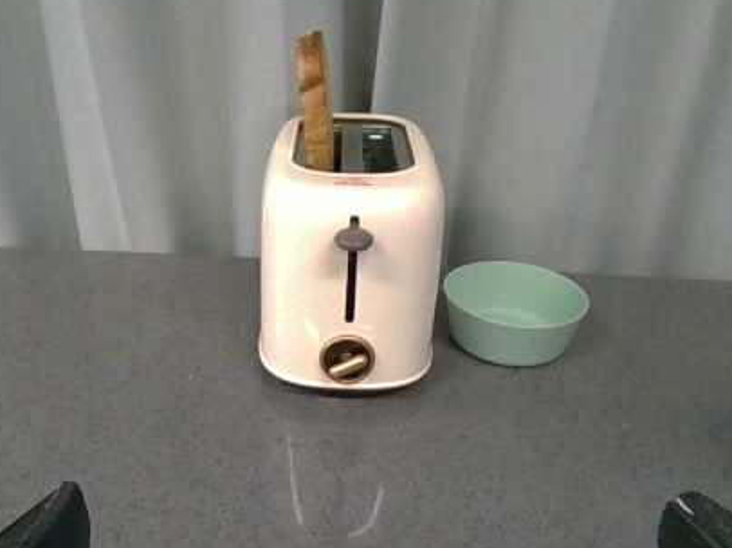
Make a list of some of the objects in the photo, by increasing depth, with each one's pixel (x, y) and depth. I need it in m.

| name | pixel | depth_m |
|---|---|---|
| cream white toaster | [350, 255] | 0.479 |
| brown bread slice | [311, 54] | 0.502 |
| green bowl | [500, 312] | 0.678 |

